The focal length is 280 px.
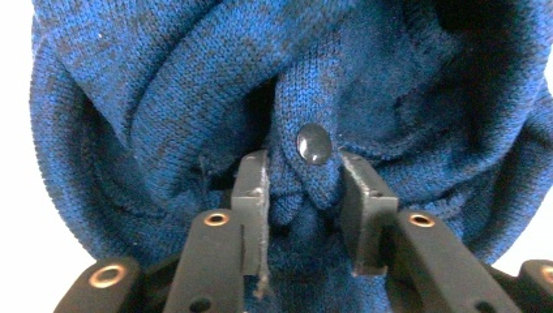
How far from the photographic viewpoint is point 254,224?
0.07 meters

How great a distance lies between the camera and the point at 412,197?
0.335ft

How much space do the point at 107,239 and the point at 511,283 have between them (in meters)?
0.11

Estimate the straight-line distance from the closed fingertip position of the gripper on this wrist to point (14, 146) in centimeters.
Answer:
12.4

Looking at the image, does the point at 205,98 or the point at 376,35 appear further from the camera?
the point at 376,35

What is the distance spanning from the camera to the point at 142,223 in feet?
0.33

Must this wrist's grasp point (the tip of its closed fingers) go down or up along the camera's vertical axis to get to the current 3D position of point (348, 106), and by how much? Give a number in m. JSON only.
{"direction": "up", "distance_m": 0.026}

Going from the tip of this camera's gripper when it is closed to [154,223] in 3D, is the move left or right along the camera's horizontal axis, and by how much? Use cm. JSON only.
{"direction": "left", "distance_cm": 5.4}

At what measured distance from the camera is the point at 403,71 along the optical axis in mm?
103

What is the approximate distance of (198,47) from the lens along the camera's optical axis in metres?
0.09

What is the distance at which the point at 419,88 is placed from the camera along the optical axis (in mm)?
107

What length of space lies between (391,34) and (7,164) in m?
0.17

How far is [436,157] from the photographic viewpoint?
0.10 meters

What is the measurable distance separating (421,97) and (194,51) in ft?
0.28

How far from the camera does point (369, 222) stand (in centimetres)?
7.6

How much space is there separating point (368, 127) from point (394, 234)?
52 mm

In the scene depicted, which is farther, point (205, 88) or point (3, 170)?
point (3, 170)

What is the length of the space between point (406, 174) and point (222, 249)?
0.07m

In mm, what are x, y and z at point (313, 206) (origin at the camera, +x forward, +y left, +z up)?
(94, -12, -17)

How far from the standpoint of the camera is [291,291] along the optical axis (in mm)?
93

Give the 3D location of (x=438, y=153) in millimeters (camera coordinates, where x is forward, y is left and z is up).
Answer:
(101, -58, 1)

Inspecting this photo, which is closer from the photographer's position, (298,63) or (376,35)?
(298,63)

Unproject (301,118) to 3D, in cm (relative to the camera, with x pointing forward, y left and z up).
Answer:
(8.7, -0.8, 1.2)

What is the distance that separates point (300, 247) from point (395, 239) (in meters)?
0.04

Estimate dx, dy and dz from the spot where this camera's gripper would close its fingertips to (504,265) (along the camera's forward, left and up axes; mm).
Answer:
(8, -89, -40)
